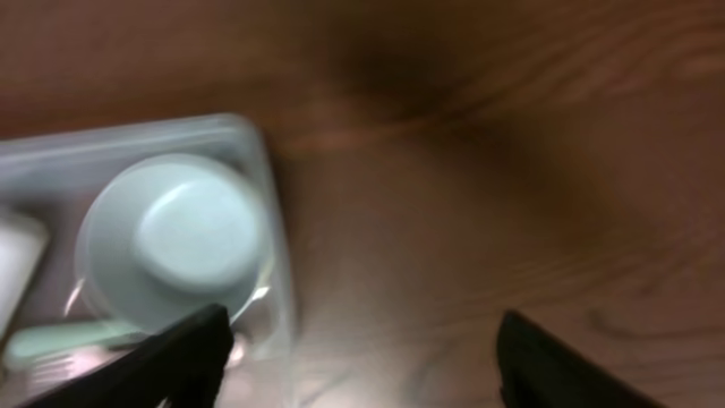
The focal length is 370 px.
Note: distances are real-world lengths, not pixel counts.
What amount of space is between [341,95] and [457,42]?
0.112 metres

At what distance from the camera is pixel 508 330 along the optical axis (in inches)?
3.51

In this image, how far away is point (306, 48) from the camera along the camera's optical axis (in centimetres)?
31.4

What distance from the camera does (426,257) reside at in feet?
1.024

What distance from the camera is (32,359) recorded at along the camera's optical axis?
29.2cm

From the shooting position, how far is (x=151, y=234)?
0.276 meters

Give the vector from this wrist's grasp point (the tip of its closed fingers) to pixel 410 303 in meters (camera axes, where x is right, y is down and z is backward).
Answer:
(0.044, 0.050, -0.215)

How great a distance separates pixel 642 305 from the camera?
12.53 inches

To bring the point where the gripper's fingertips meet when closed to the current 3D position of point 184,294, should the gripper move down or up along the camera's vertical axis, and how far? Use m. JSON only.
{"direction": "down", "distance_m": 0.035}

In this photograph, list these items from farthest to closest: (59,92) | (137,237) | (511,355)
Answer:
1. (59,92)
2. (137,237)
3. (511,355)

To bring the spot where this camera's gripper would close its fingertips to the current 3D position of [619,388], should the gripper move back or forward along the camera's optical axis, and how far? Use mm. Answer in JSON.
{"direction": "back", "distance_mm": 36}

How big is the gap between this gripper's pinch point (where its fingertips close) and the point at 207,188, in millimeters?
211

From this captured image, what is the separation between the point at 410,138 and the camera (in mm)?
315

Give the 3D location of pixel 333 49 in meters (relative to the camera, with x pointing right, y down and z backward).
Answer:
(-0.022, -0.132, -0.315)

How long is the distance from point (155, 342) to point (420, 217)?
260 millimetres

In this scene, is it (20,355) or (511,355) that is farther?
(20,355)

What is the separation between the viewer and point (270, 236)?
0.298 m

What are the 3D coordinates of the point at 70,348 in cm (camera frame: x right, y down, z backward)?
(-23.4, 11.9, -29.6)

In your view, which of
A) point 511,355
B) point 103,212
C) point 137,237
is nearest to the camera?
point 511,355

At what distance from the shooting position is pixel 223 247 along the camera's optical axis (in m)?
0.280

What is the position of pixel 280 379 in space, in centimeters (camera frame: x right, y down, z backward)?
(-6.5, 14.6, -30.3)

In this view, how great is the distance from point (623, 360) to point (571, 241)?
112mm

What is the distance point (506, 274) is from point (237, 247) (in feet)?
0.735

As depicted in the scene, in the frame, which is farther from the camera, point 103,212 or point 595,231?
point 595,231

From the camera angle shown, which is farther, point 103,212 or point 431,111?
point 431,111

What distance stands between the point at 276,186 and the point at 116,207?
0.115 metres

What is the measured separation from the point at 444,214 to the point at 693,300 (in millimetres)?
234
